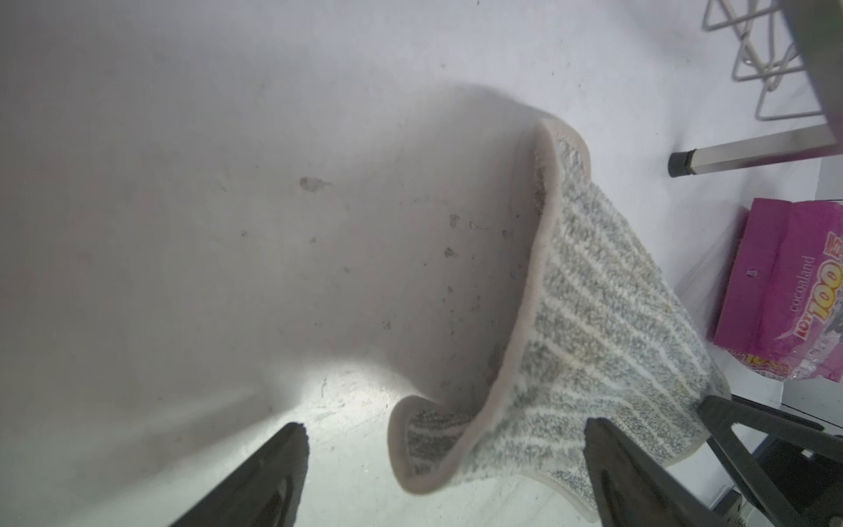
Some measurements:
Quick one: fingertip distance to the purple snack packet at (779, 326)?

311 mm.

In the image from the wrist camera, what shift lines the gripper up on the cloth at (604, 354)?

Right: 72 mm and up: 1 mm.

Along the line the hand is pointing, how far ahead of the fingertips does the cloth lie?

31 mm.

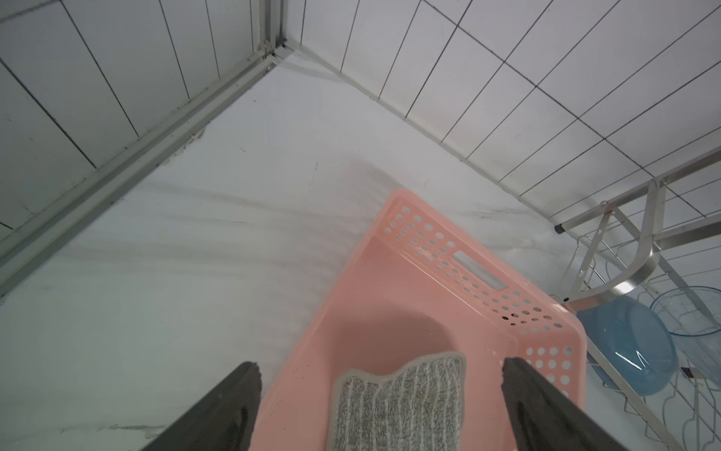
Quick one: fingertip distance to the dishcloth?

177 mm.

